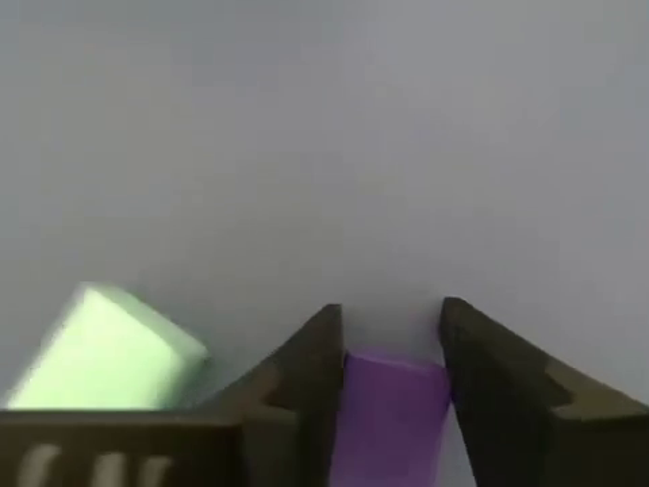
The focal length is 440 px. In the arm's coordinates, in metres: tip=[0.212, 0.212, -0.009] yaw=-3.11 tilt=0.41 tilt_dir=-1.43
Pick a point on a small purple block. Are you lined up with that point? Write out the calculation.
Small purple block: at (387, 405)
Spot straight below the gripper: (386, 319)
Error right in the image ≈ -0.001 m
Error up in the image ≈ -0.018 m
Image right, in the arm's axes = (cos(yaw), sin(yaw)) = (cos(-3.11), sin(-3.11)) = (-1.000, -0.032)
Image up, in the arm's axes = (-sin(yaw), cos(yaw)) = (0.032, -1.000)
Move = error right × image right + error up × image up = -0.001 × (-1.000, -0.032) + (-0.018) × (0.032, -1.000) = (0.000, 0.018) m
Goal = tip + move = (0.212, 0.212) + (0.000, 0.018) = (0.212, 0.230) m
Length of the move = √(0.000² + 0.018²) = 0.018 m
Lined up (within 0.02 m)? 0.018 < 0.02, so yes
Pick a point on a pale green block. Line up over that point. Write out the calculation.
Pale green block: at (107, 364)
Spot straight below the gripper: (386, 319)
Error right in the image ≈ -0.063 m
Error up in the image ≈ -0.008 m
Image right, in the arm's axes = (cos(yaw), sin(yaw)) = (cos(-3.11), sin(-3.11)) = (-1.000, -0.032)
Image up, in the arm's axes = (-sin(yaw), cos(yaw)) = (0.032, -1.000)
Move = error right × image right + error up × image up = -0.063 × (-1.000, -0.032) + (-0.008) × (0.032, -1.000) = (0.063, 0.010) m
Goal = tip + move = (0.212, 0.212) + (0.063, 0.010) = (0.275, 0.222) m
Length of the move = √(0.063² + 0.010²) = 0.064 m
Lined up before the move (within 0.02 m)? 0.064 ≥ 0.02, so no
